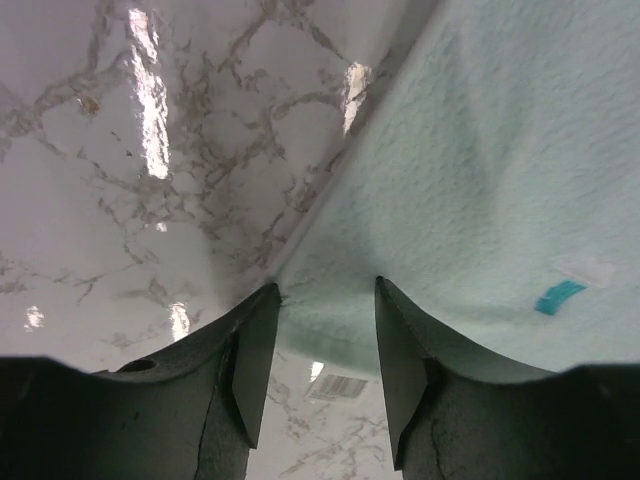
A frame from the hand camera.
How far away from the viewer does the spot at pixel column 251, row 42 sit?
I'd estimate 4.2 in.
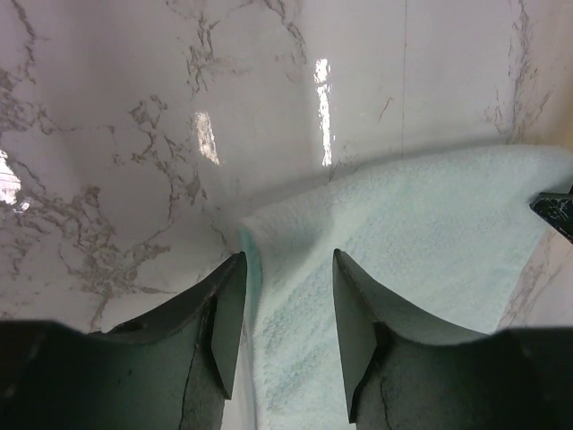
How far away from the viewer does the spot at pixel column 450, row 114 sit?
I'd estimate 7.7 in.
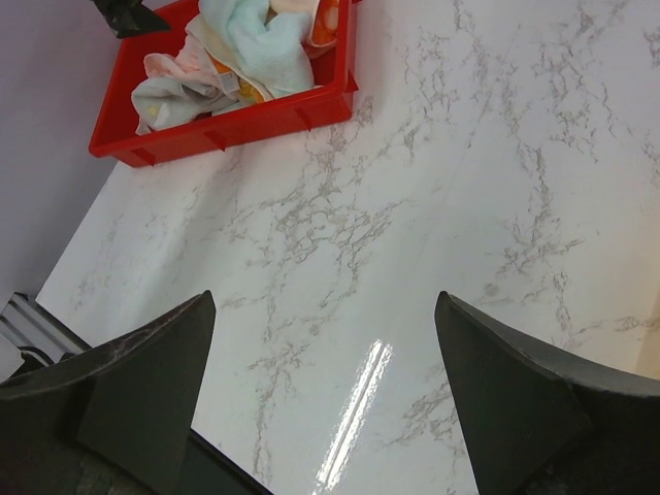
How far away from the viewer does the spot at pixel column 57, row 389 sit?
I'd estimate 2.7 in.
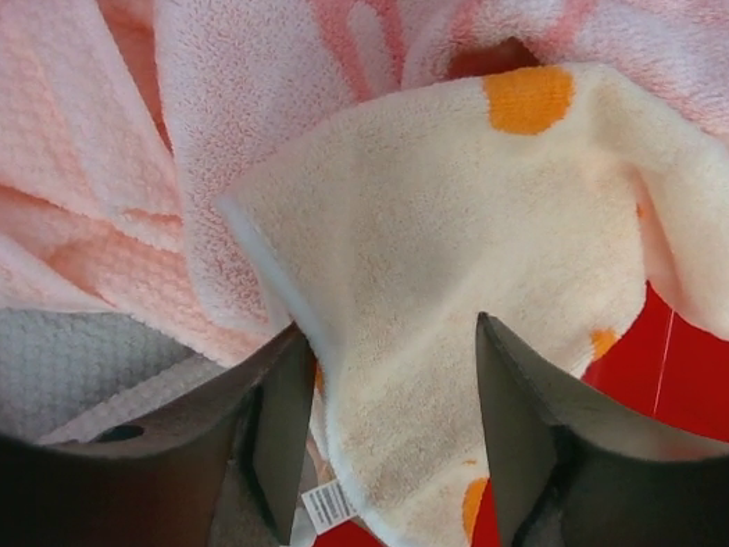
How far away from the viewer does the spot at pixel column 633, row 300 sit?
I'd estimate 8.1 in.
